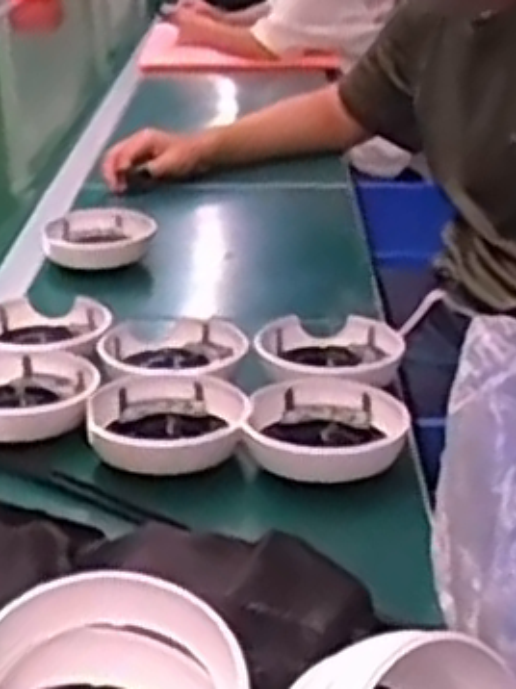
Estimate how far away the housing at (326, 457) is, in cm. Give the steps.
Edges: (242, 426), (407, 437)
True size ~ 11.6 cm
Apparent size = sqrt((407 - 242)**2 + (437 - 426)**2) = 165 px
Focal length ~ 1230 px
Depth = focal length * true size / apparent size = 1230 * 11.6 / 165 = 86.5 cm
